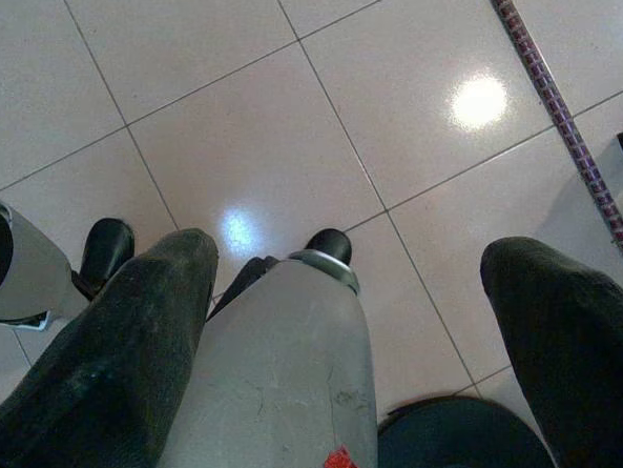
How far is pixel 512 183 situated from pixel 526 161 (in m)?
0.039

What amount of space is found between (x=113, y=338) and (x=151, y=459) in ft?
0.079

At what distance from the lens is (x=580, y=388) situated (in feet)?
0.228

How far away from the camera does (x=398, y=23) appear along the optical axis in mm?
622

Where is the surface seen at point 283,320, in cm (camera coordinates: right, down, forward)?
(-1.1, 3.3, 16.1)

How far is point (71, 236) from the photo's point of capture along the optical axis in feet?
2.059

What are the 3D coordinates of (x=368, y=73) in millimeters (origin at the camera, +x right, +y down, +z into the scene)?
(84, -240, 626)

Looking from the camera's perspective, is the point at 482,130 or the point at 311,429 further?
the point at 482,130

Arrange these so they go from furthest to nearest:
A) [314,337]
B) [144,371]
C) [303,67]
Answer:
[303,67]
[314,337]
[144,371]

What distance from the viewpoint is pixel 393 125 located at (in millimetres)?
629

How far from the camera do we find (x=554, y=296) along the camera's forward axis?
71 millimetres

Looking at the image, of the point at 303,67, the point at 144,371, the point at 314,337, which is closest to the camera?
the point at 144,371

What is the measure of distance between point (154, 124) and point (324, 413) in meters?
0.587

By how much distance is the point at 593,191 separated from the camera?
636mm

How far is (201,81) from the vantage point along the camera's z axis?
621mm

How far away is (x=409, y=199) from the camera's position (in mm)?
632

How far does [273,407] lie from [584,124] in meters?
0.697

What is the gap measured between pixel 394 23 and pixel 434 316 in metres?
0.442

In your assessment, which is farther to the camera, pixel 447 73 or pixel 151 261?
pixel 447 73

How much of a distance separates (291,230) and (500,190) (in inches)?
12.63

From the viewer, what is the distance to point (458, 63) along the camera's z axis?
626mm

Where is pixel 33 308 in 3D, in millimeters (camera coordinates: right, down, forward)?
(-232, 62, 348)

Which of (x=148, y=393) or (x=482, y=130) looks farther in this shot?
(x=482, y=130)
